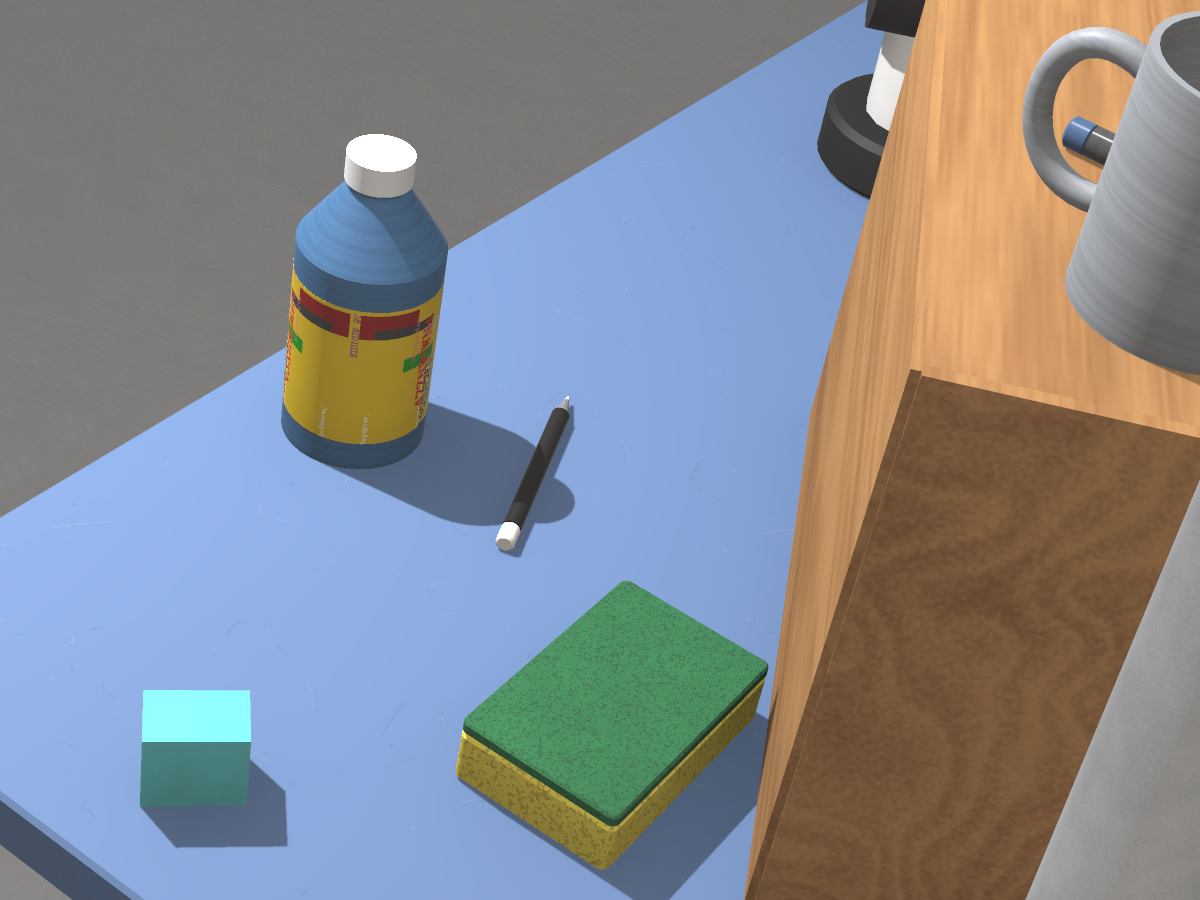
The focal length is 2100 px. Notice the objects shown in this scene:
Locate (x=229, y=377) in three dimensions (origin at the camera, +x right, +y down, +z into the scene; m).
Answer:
(-0.417, -0.082, 2.365)

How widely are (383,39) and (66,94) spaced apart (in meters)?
0.481

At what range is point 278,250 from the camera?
101.32 inches

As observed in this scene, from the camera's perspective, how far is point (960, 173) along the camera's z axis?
73.8 cm

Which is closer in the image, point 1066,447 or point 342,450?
point 1066,447

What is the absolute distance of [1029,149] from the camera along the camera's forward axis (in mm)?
699

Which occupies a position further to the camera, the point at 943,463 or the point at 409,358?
the point at 409,358

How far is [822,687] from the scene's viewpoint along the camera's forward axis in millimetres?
722

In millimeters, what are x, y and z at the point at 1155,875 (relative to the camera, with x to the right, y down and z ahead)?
(150, 115, 567)

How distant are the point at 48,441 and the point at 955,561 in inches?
67.15

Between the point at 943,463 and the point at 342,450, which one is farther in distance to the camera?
the point at 342,450

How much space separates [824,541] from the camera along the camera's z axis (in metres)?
0.803

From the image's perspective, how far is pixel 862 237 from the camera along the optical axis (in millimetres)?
965

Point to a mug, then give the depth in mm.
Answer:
[1135, 192], 645 mm

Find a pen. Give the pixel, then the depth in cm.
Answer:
[533, 477], 96.4 cm

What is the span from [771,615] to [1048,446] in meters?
0.300

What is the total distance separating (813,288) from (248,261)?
4.966 ft

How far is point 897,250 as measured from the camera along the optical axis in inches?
30.45

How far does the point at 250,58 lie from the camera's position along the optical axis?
2923 millimetres
